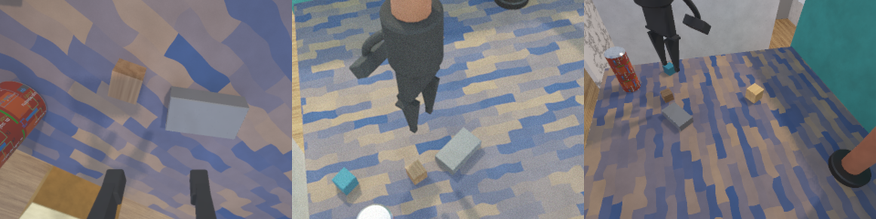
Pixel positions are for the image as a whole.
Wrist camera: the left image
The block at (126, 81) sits 4 in from the gripper's fingertips.
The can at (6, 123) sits 7 in from the gripper's fingertips.
